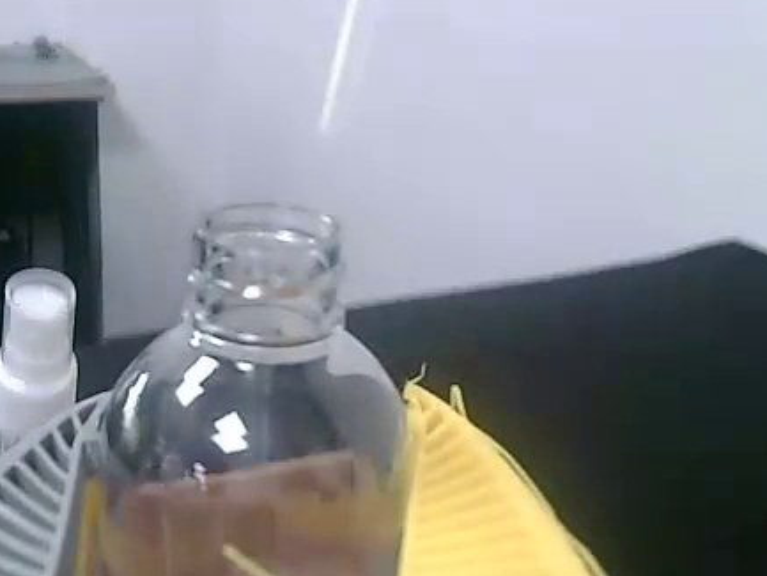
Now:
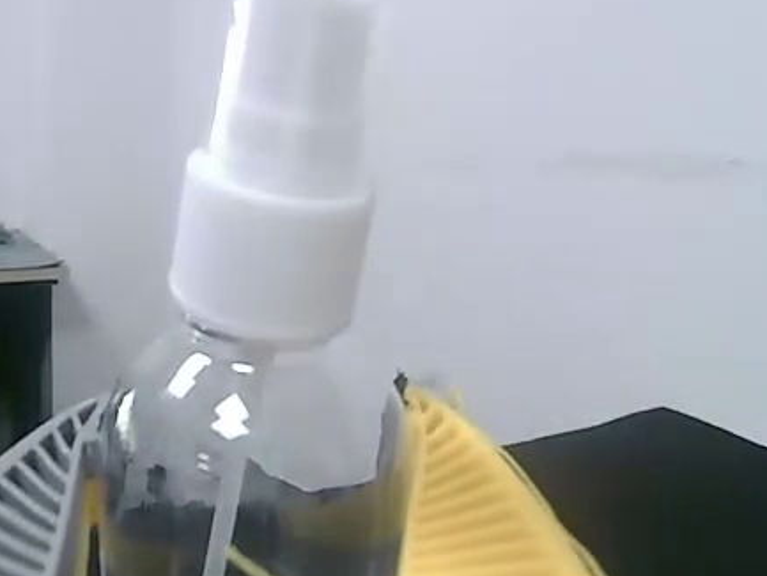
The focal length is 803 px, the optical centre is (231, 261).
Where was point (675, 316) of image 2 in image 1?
[763, 143]
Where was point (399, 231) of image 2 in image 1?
[466, 48]
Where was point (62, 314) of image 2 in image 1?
[110, 134]
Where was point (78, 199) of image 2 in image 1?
[123, 13]
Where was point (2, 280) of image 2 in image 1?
[48, 99]
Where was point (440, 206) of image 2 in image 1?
[514, 20]
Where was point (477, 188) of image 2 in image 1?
[558, 0]
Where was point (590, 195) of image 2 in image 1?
[686, 8]
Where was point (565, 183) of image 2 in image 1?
out of view
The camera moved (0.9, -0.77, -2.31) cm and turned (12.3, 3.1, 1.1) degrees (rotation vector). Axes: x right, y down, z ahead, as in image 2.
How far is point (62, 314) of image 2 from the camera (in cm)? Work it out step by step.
Match in image 1: (110, 134)
Lens distortion: small
With the camera's turn undone = (110, 134) rotated by (-12.3, -3.1, -1.1) degrees = (66, 310)
Shift in x = 66 − 62 = 4 px, too small to triangulate
Estimated depth ≈ 188.8 cm
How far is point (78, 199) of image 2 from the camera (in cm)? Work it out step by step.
Match in image 1: (123, 13)
Lens distortion: small
With the camera's turn undone = (123, 13) rotated by (-12.3, -3.1, -1.1) degrees = (81, 194)
Shift in y = 194 − 199 = -5 px, too small to triangulate
Estimated depth ≈ 185.2 cm
